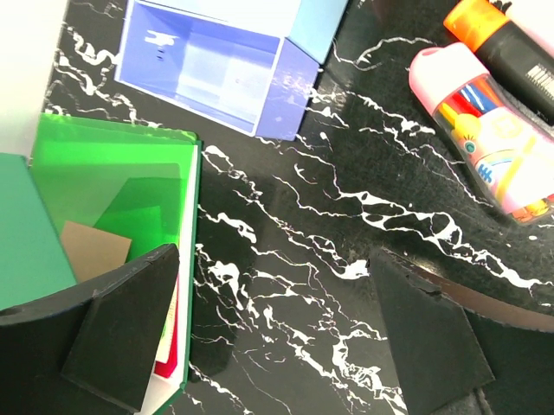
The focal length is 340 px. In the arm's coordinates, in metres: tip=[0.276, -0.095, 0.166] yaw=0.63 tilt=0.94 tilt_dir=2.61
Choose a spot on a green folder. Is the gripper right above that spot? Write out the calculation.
Green folder: at (35, 267)
Where the gripper would land: (364, 229)
Gap right in the picture ≈ -0.184 m
Gap up in the picture ≈ -0.024 m
Picture right, in the arm's axes = (cos(yaw), sin(yaw)) = (cos(0.63), sin(0.63)) = (0.808, 0.589)
Picture up, in the arm's axes = (-sin(yaw), cos(yaw)) = (-0.589, 0.808)
Move = gap right · picture right + gap up · picture up = -0.184 · (0.808, 0.589) + (-0.024) · (-0.589, 0.808) = (-0.135, -0.128) m
Target = tip + move = (0.276, -0.095) + (-0.135, -0.128) = (0.141, -0.223) m
Length of the move = √((-0.135)² + (-0.128)²) = 0.186 m
Lined up (within 0.02 m)? 0.186 ≥ 0.02, so no
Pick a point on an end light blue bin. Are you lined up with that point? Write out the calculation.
End light blue bin: at (247, 79)
Where the gripper would land: (364, 229)
Gap right in the picture ≈ -0.116 m
Gap up in the picture ≈ 0.143 m
Picture right, in the arm's axes = (cos(yaw), sin(yaw)) = (cos(0.63), sin(0.63)) = (0.808, 0.589)
Picture up, in the arm's axes = (-sin(yaw), cos(yaw)) = (-0.589, 0.808)
Move = gap right · picture right + gap up · picture up = -0.116 · (0.808, 0.589) + 0.143 · (-0.589, 0.808) = (-0.178, 0.047) m
Target = tip + move = (0.276, -0.095) + (-0.178, 0.047) = (0.098, -0.048) m
Length of the move = √((-0.178)² + 0.047²) = 0.184 m
Lined up (within 0.02 m)? 0.184 ≥ 0.02, so no
